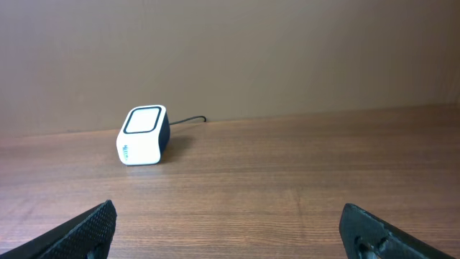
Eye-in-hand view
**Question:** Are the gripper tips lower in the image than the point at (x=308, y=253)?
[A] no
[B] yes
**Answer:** A

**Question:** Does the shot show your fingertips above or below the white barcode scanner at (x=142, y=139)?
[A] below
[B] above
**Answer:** A

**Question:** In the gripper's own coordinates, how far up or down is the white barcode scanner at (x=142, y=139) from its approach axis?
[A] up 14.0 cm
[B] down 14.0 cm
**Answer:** B

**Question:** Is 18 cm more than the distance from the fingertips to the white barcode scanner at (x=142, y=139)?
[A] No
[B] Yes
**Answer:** A

